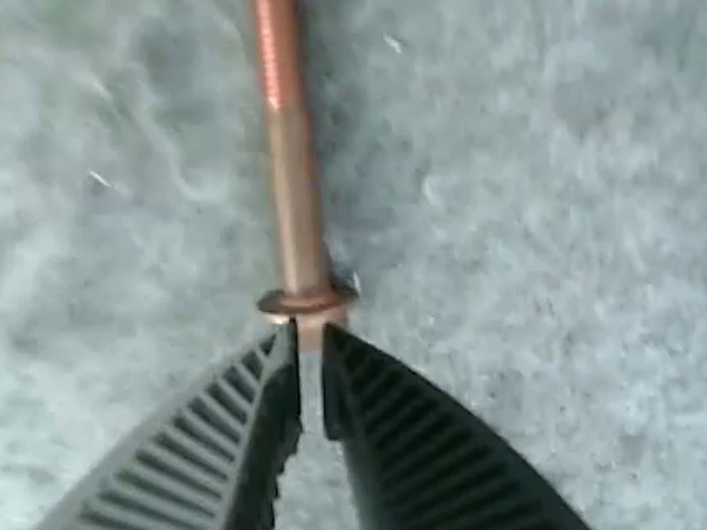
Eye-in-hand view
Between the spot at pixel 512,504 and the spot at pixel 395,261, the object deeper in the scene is the spot at pixel 395,261.
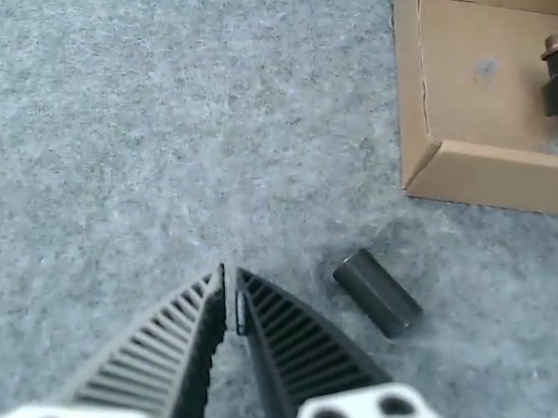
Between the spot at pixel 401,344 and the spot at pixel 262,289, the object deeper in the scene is the spot at pixel 401,344.
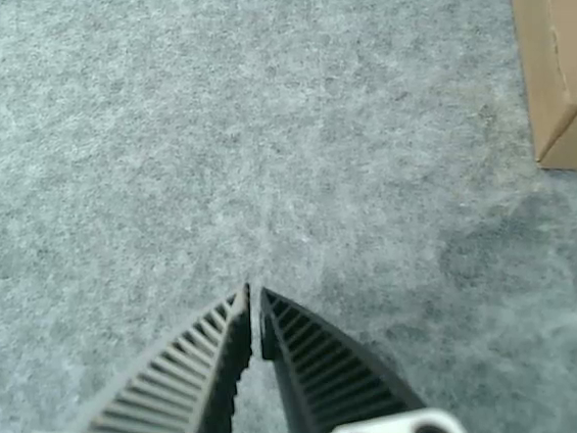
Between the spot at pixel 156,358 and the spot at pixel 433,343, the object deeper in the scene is the spot at pixel 433,343.
